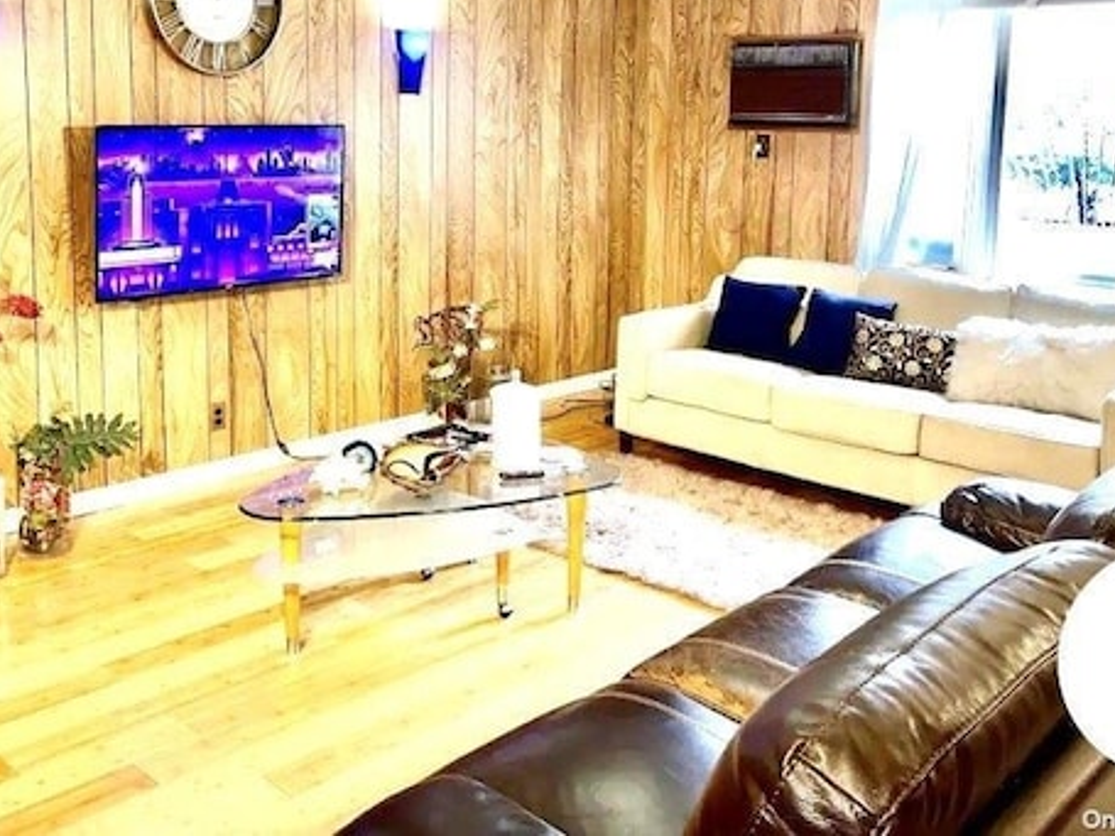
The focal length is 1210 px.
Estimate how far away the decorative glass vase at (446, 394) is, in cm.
513.7
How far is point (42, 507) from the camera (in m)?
3.99
